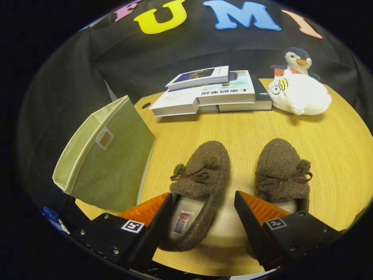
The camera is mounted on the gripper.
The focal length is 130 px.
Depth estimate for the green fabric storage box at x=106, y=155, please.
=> The camera is 213 millimetres from the green fabric storage box at x=106, y=155.
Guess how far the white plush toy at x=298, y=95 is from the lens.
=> About 202 millimetres.
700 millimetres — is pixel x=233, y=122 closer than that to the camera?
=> Yes
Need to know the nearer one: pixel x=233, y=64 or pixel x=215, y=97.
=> Pixel x=215, y=97, it seems.
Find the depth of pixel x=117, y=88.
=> I'd say 853 millimetres.
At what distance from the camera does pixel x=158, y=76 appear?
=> Around 719 millimetres.
